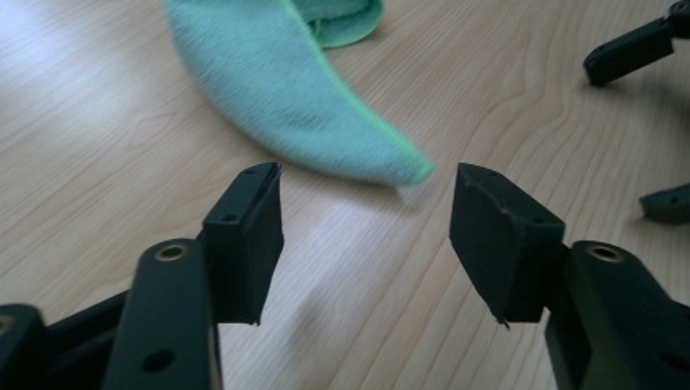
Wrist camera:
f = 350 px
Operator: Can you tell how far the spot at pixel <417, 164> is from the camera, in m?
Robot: approximately 0.161m
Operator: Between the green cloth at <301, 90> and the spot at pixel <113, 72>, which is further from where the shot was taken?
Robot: the spot at pixel <113, 72>
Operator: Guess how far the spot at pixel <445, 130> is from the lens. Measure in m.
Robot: approximately 0.200m
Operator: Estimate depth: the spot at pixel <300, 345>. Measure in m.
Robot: approximately 0.142m
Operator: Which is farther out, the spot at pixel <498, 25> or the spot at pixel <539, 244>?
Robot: the spot at pixel <498, 25>
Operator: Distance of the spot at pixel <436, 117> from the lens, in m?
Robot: approximately 0.205m
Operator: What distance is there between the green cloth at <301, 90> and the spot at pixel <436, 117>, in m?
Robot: approximately 0.082m
